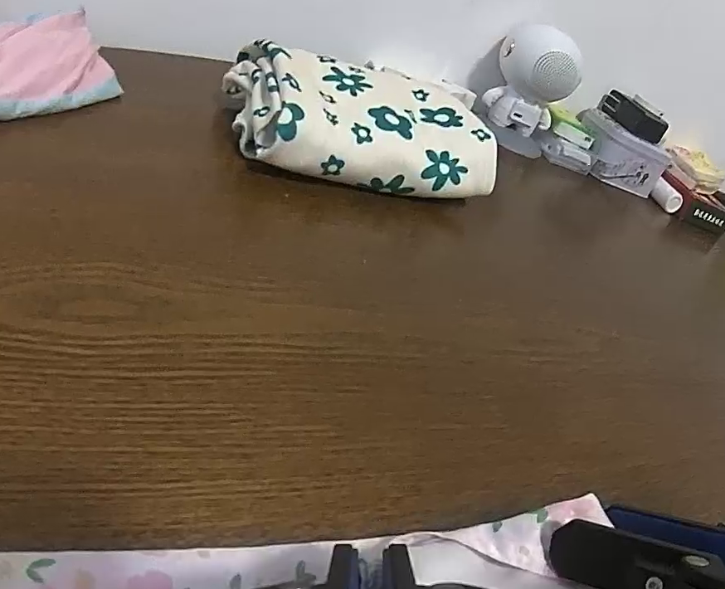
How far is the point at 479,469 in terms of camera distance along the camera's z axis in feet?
0.771

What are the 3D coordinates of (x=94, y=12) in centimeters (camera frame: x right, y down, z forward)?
(-23.0, -25.9, 46.6)

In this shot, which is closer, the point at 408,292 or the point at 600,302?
the point at 408,292

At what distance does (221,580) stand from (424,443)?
10.8cm

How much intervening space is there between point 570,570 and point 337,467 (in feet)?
0.290

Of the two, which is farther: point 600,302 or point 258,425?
point 600,302

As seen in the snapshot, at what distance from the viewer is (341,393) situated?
0.796ft

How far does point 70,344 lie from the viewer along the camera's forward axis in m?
0.213

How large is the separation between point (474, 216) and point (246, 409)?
10.27 inches

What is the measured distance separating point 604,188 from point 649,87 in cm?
17.7

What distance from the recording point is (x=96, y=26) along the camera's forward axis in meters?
0.475

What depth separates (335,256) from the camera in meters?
0.321

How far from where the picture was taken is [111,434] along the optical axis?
0.621 ft

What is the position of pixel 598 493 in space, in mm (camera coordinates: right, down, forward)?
(106, 85, 249)

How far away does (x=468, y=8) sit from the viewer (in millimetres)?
570

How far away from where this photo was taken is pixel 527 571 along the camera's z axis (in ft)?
0.560

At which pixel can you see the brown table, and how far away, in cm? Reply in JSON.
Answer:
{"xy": [285, 329], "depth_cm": 26.1}

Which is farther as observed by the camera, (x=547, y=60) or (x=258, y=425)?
(x=547, y=60)
